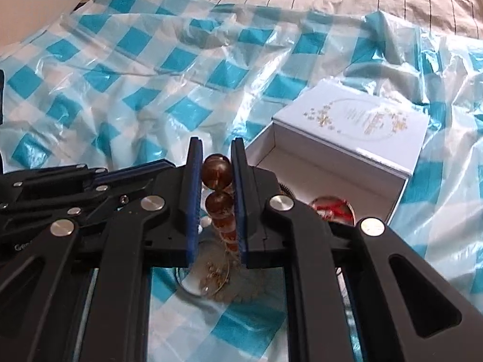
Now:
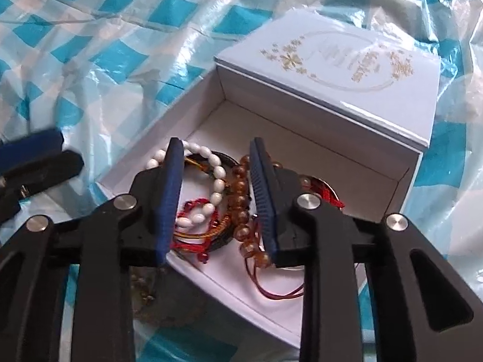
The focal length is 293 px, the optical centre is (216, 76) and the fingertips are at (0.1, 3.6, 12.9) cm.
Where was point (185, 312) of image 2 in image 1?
[251, 290]
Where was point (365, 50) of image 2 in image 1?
[374, 112]
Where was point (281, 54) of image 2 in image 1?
[317, 116]
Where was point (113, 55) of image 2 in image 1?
[185, 108]
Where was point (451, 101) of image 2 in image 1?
[433, 147]
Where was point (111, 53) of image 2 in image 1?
[183, 107]
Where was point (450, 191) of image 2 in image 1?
[430, 206]
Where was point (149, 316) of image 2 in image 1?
[223, 296]
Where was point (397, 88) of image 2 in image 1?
[394, 139]
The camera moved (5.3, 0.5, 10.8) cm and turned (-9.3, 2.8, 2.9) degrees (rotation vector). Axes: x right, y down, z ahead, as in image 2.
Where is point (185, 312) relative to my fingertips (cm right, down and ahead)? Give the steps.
In image 1: (251, 290)
Lens distortion: large, but it has little effect on this depth
Without the rotation = (251, 290) rotated by (9.3, -2.8, -2.9) degrees = (242, 222)
Disparity in y = 222 − 312 = -90 px
Pixels from centre = 222 − 76 = 146 px
Depth = (focal length × move down − pixels from centre × move ahead) / disparity = (293 × 0.5 − 146 × 10.8) / (-90) = (146.5 − 1576.8) / (-90) = -1430.3 / (-90) = 15.9 cm
Right of the camera ≈ -2.2 cm
Down from the camera ≈ 17.0 cm
Offset = (right, down, depth) − fingertips = (-2.2, 17.0, 15.9) − (0.1, 3.6, 12.9) = (-2.3, 13.4, 3.0) cm
Would closing now pinch that exact spot? no
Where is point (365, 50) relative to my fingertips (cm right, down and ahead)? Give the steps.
In image 1: (374, 112)
Lens distortion: too large to triangulate
Depth ≈ 24.3 cm
Right of the camera ≈ 13.6 cm
Down from the camera ≈ -2.4 cm
Offset = (right, down, depth) − fingertips = (13.6, -2.4, 24.3) − (0.1, 3.6, 12.9) = (13.5, -6.0, 11.4) cm
Would closing now pinch that exact spot? no
